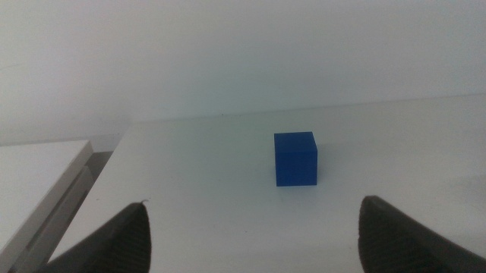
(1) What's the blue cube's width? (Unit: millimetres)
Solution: 49
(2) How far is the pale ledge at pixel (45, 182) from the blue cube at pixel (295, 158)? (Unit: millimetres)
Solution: 356
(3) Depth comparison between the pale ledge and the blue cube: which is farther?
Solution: pale ledge
